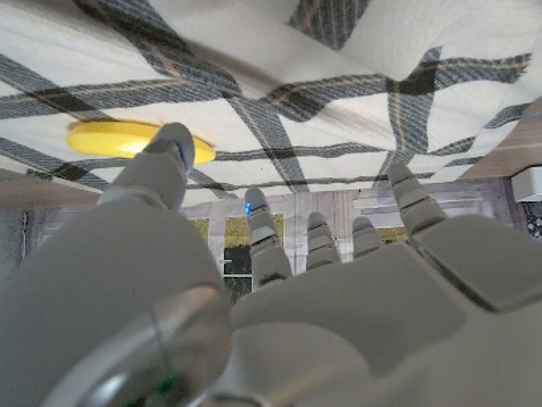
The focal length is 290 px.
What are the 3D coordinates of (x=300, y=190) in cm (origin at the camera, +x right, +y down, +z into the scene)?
(6.2, -2.6, 61.7)

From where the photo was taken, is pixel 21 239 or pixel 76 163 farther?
pixel 21 239

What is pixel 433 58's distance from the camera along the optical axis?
0.682 ft

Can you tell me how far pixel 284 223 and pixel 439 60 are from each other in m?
0.478

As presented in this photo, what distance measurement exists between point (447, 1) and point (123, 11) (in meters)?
0.179

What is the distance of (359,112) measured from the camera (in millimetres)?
286

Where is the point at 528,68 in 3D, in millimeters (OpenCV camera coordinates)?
(190, -92, 210)

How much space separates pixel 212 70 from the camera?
0.689 feet

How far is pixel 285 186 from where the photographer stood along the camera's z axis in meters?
0.582

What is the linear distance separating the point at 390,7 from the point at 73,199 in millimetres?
827

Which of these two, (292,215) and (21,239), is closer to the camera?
(292,215)

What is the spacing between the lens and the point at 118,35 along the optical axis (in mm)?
192

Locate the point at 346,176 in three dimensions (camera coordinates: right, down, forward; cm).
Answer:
(13.4, -4.3, 51.4)

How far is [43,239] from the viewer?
879 mm

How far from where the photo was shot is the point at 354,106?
279 millimetres

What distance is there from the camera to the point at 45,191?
27.06 inches

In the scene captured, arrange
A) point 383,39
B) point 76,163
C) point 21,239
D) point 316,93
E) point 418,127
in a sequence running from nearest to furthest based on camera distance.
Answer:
point 383,39 → point 316,93 → point 418,127 → point 76,163 → point 21,239

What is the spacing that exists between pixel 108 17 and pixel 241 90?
0.090 meters

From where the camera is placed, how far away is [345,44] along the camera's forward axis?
17.0cm

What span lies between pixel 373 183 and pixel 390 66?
15.60 inches

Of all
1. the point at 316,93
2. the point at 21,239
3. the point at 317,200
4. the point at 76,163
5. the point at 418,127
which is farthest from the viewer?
the point at 21,239

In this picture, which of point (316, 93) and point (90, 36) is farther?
point (316, 93)

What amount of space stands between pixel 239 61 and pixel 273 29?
39mm
